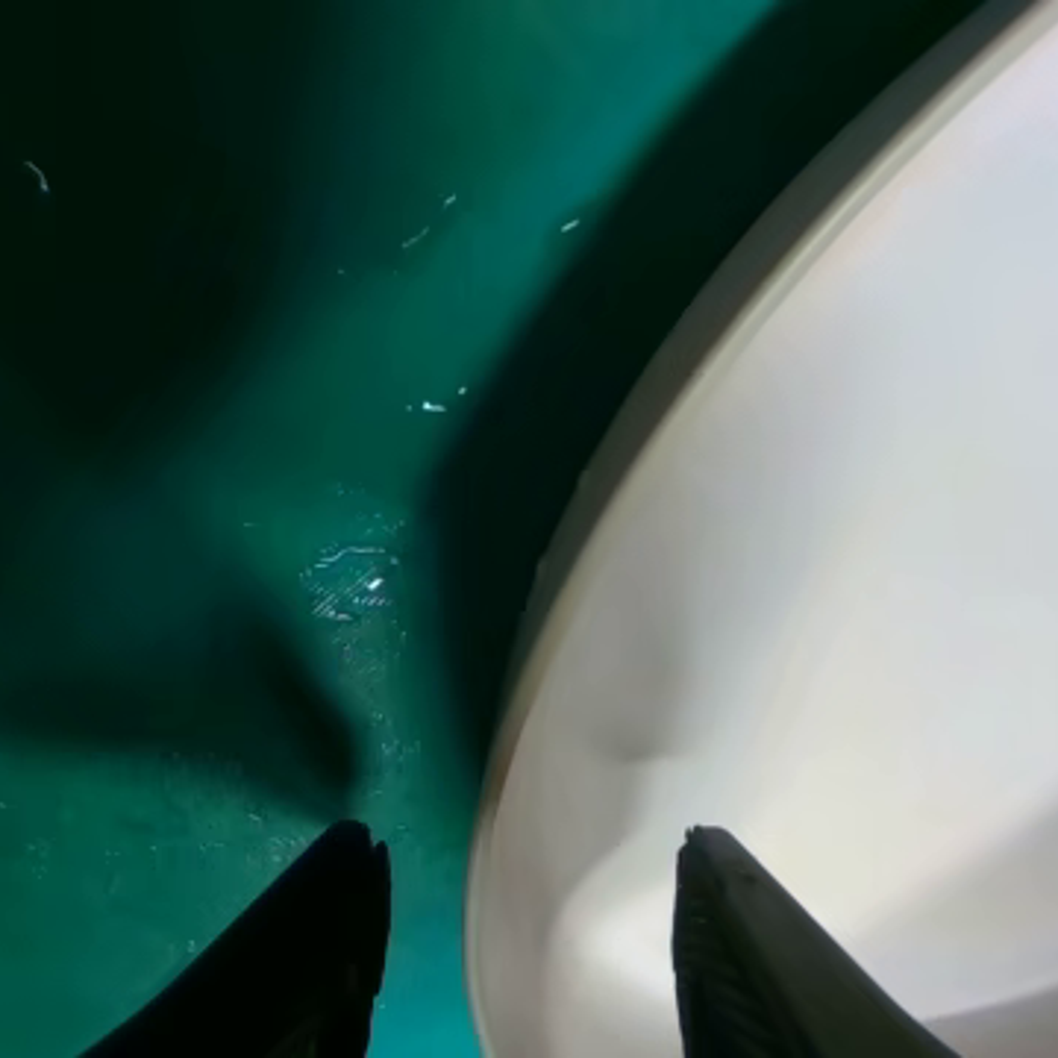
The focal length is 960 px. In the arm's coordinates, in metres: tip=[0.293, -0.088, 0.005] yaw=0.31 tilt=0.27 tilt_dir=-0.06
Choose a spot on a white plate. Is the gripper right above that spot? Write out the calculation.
White plate: at (1000, 518)
Spot straight below the gripper: (499, 804)
Error right in the image ≈ 0.056 m
Error up in the image ≈ 0.026 m
Image right, in the arm's axes = (cos(yaw), sin(yaw)) = (cos(0.31), sin(0.31)) = (0.952, 0.305)
Image up, in the arm's axes = (-sin(yaw), cos(yaw)) = (-0.305, 0.952)
Move = error right × image right + error up × image up = 0.056 × (0.952, 0.305) + 0.026 × (-0.305, 0.952) = (0.045, 0.042) m
New position = tip + move = (0.293, -0.088) + (0.045, 0.042) = (0.338, -0.046) m
Distance to move = √(0.045² + 0.042²) = 0.062 m
Lined up (within 0.02 m)? 0.062 ≥ 0.02, so no
